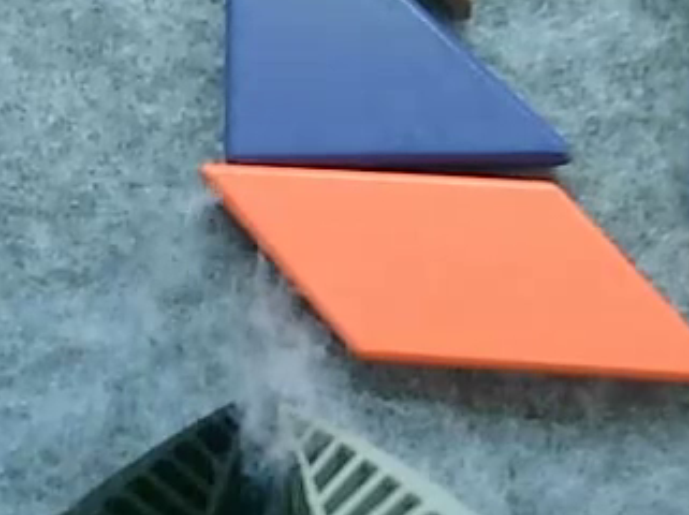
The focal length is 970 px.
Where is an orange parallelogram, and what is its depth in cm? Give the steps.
Position in the image: (466, 273)
Edge pixels: (459, 365), (472, 177)
Span in the image = √((472 - 459)² + (365 - 177)²) = 188 px
Actual span ≈ 2.5 cm
Depth = focal length · actual span / span in the image = 970 · 2.5 / 188 = 12.9 cm
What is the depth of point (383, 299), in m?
0.126
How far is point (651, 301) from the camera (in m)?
0.124
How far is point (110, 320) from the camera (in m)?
0.137
